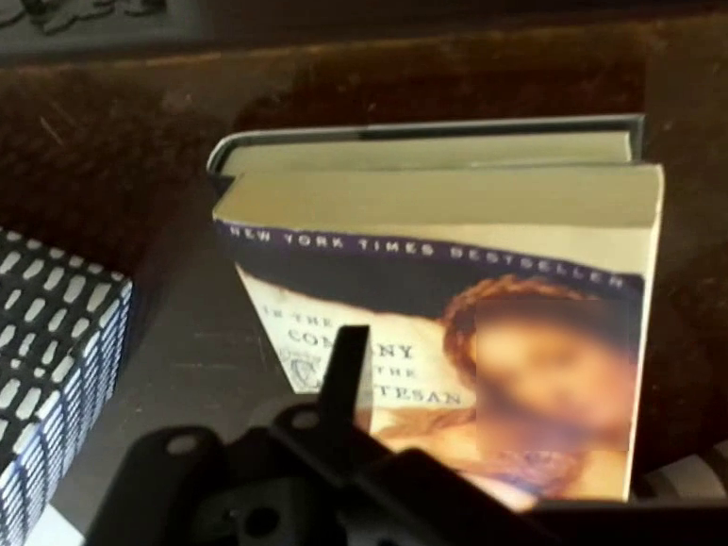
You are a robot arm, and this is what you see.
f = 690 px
Prompt: For this image, determine the depth of the surface at (217, 372). Report lengths in inches. Return JSON.
Response: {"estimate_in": 15.1}

Prompt: Compare the surface at (457, 455) with the surface at (648, 122): which one is closer to the camera? Return JSON.
Response: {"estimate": "surface at (648, 122)"}

Prompt: I want to know how far the surface at (578, 120) is from the camera. Report lengths in inches. Return JSON.
Response: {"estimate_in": 8.1}

